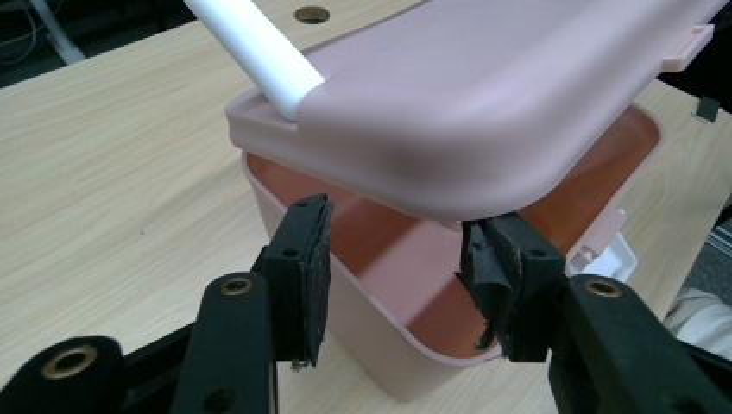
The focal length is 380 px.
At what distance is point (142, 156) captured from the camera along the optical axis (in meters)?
0.352

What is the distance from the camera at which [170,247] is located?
0.981 feet

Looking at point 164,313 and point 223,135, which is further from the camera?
point 223,135

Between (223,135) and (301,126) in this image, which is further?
(223,135)

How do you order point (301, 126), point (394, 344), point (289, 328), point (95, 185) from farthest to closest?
point (95, 185) → point (394, 344) → point (301, 126) → point (289, 328)

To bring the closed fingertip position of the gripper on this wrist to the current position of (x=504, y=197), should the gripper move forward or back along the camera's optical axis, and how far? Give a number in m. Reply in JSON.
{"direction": "back", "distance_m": 0.025}

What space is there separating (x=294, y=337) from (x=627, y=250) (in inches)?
7.79

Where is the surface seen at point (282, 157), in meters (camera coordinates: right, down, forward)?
(-0.033, -0.020, 0.149)

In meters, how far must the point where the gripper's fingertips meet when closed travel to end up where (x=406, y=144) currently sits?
0.035

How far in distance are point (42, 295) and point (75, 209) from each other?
0.077m

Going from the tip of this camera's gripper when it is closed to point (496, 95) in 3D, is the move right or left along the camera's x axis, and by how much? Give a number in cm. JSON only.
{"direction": "right", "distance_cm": 2.5}

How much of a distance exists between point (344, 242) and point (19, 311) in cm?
23.6

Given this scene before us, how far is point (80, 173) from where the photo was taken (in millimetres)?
335

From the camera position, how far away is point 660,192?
368mm

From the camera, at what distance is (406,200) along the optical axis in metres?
0.093

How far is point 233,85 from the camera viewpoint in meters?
0.421

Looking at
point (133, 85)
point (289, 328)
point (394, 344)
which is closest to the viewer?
point (289, 328)

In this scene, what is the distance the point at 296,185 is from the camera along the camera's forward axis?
244 millimetres

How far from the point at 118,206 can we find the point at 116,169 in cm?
4.3

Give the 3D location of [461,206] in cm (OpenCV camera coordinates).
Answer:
(2.3, 0.0, 8.9)

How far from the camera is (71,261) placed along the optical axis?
0.287 m

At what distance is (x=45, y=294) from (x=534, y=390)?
0.355m

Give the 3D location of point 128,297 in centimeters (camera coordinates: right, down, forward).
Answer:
(-17.4, 6.6, 27.3)

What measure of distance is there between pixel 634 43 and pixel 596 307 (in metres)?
0.116

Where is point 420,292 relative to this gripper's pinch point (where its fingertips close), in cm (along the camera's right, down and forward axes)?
(3.3, 5.9, 17.7)

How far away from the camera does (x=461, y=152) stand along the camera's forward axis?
0.083 meters
